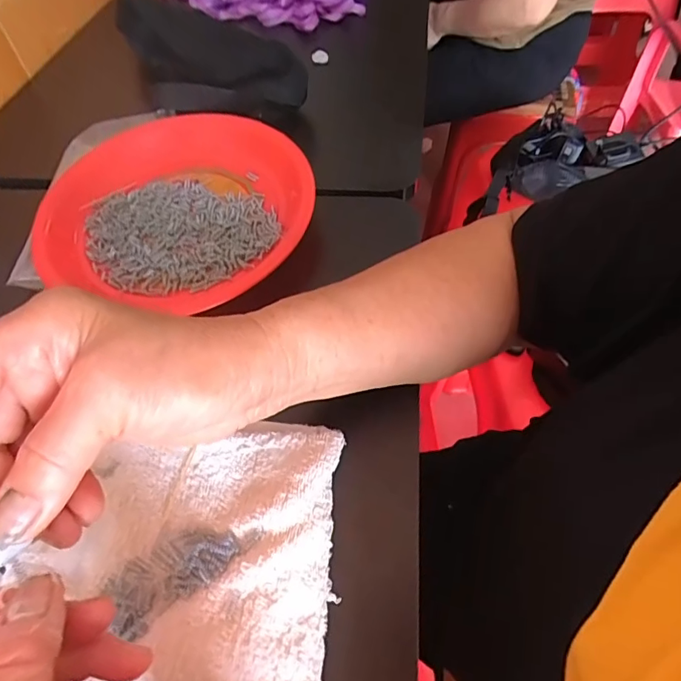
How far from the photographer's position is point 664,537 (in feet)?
0.610

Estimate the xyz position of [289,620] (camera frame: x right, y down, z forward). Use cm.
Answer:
(-2.4, 13.4, 22.9)

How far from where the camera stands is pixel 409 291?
27.5 centimetres

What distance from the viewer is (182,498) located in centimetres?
27.0

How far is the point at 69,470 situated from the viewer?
17.1 centimetres

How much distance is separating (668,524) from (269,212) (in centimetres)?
34.6

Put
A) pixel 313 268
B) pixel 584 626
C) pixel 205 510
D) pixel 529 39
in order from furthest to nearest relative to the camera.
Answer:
pixel 529 39
pixel 313 268
pixel 205 510
pixel 584 626

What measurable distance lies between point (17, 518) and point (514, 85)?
43.01 inches

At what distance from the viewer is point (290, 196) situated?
408 millimetres

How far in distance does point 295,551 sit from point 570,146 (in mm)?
847

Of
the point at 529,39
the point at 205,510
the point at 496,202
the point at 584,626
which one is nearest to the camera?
the point at 584,626

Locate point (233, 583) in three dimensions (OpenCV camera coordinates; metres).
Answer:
(-0.052, 0.119, 0.235)

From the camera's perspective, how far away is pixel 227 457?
28.1 centimetres

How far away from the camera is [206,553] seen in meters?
0.247

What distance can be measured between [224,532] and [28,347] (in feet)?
0.457

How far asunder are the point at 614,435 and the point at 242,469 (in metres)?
0.194

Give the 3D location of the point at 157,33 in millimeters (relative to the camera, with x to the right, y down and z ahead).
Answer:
(-185, -311, 485)

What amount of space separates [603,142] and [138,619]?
3.155 feet

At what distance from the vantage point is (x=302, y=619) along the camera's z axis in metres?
0.231

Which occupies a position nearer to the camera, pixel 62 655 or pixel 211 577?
pixel 62 655

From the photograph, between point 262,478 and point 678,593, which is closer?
point 678,593

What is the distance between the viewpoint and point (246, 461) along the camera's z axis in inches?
10.97

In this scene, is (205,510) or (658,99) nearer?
(205,510)
